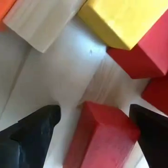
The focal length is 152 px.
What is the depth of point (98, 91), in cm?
10.5
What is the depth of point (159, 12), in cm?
6.8
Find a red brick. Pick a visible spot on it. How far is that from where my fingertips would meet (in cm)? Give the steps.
Where the fingertips would meet: at (94, 111), depth: about 10.9 cm
Red brick: at (102, 135), depth: about 8.2 cm
Ahead = object depth - fingertip depth = 8.2 - 10.9 = -2.7 cm
Right of the fingertips: about 0.2 cm
Down from the fingertips: about 0.9 cm
Total distance = sqrt(ahead^2 + right^2 + down^2) = sqrt((-2.7)^2 + 0.2^2 + 0.9^2) = 2.9 cm
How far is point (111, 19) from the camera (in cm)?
6.5
